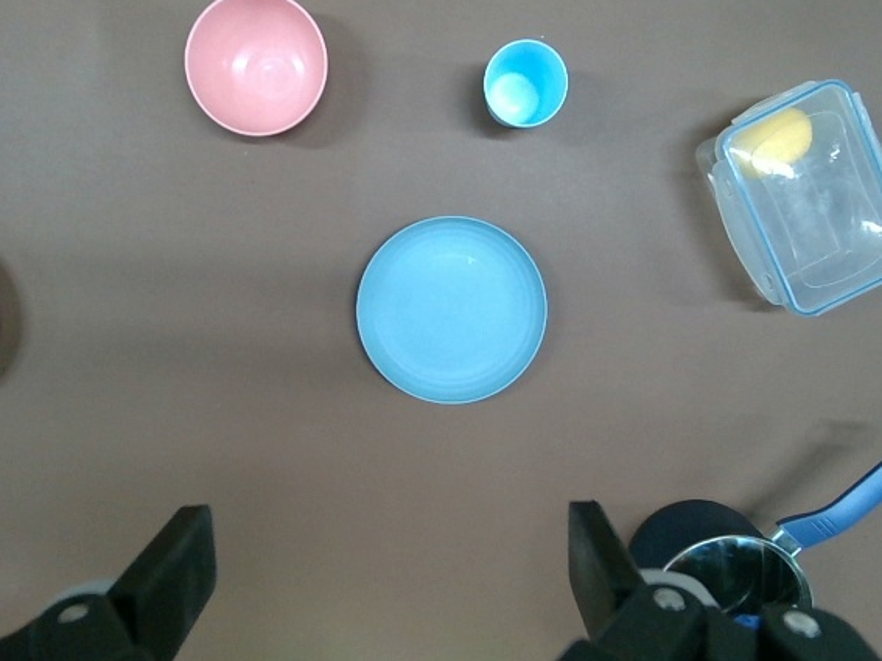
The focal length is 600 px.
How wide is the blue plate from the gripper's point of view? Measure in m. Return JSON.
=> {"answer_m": 0.205}
